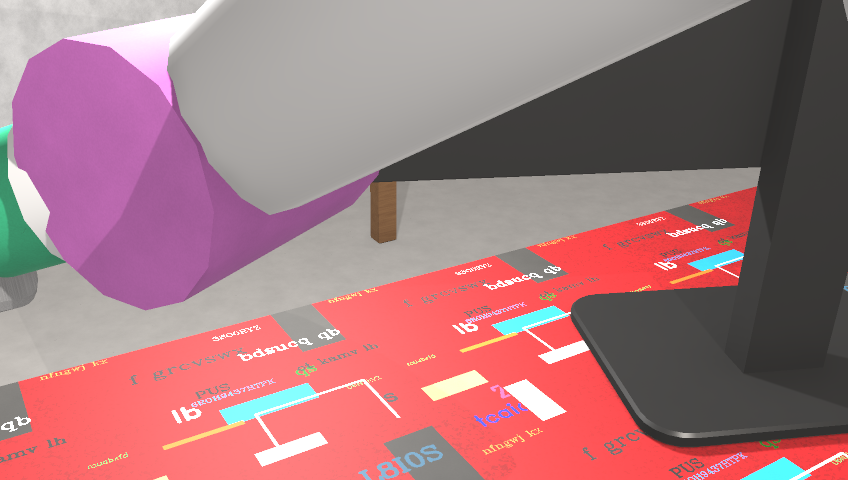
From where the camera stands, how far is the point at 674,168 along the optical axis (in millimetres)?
483

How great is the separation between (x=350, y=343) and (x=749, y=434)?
25.7 centimetres

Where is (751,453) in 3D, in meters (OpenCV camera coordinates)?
(0.185, 0.121, 0.466)

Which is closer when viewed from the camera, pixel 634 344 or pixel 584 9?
pixel 584 9

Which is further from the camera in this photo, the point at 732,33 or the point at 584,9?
the point at 732,33

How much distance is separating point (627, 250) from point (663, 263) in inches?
1.36

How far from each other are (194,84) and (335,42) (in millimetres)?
77

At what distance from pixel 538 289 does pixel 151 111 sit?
414mm

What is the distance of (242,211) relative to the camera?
29.6 cm

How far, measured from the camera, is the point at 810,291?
0.503 metres

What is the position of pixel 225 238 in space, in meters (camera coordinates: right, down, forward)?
(-0.071, -0.001, 0.294)

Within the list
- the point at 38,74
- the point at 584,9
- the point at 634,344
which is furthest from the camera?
the point at 634,344

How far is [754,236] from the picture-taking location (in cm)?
50.1

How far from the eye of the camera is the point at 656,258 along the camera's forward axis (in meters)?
0.696

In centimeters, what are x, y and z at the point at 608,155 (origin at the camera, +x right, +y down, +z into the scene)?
(10.6, -4.8, 47.3)

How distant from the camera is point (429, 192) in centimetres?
261.5

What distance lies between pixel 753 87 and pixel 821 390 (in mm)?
191

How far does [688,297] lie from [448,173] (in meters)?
0.249

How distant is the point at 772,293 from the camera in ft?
1.638

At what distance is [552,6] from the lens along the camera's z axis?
16.7cm

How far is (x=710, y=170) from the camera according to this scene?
2.848 meters

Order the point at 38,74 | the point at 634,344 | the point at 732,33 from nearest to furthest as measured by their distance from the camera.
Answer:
the point at 38,74 → the point at 732,33 → the point at 634,344
